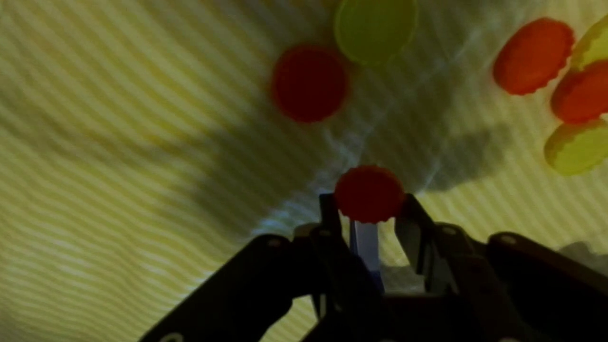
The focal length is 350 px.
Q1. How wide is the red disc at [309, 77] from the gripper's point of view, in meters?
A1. 0.031

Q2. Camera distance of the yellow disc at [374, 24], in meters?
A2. 0.132

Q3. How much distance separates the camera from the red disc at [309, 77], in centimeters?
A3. 14.1

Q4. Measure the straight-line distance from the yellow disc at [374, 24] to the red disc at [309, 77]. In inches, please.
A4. 1.2

